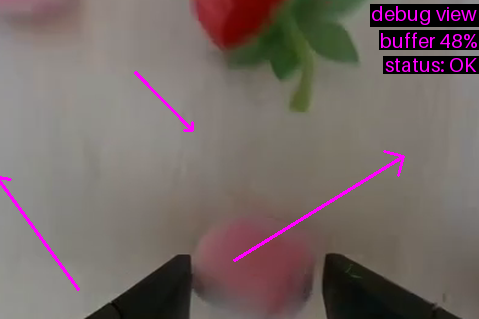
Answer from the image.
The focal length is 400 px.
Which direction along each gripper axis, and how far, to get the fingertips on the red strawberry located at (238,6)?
About 0.004m to the left, 0.067m up and 0.000m back.
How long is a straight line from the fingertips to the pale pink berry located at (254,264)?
Roughly 0.003m.
